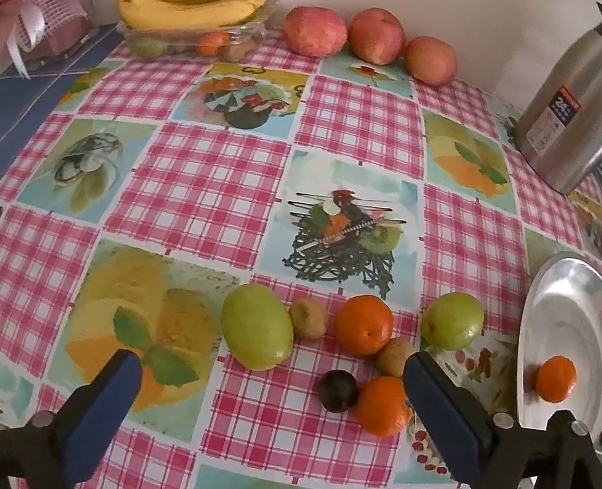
**In terms of distance to the camera, which is greater: point (250, 236) or point (206, 49)?**
point (206, 49)

**Compute the depth of point (363, 100) in camera coordinates. Report lengths in centimeters.**
31.3 centimetres

**Depth estimate for point (534, 283), please. Report lengths in centimeters.**
20.5 centimetres

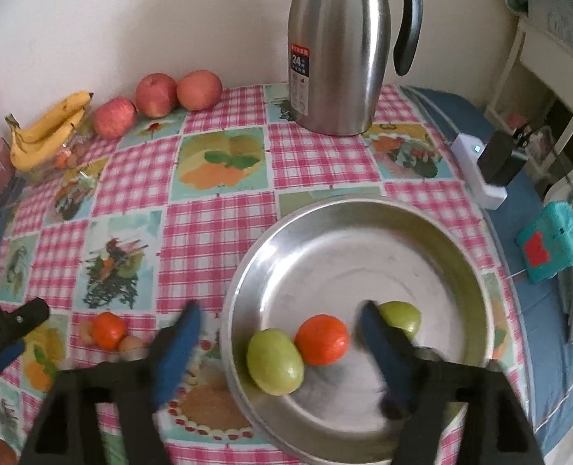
**In terms of distance to the camera, which is greater: point (314, 345) or point (284, 100)?**
point (284, 100)

**Compute the depth of point (228, 298) in camera coordinates. Report lengths in centimeters.**
18.3 centimetres

**Depth estimate for point (255, 61), please. Report lengths in centimeters.**
35.7 centimetres

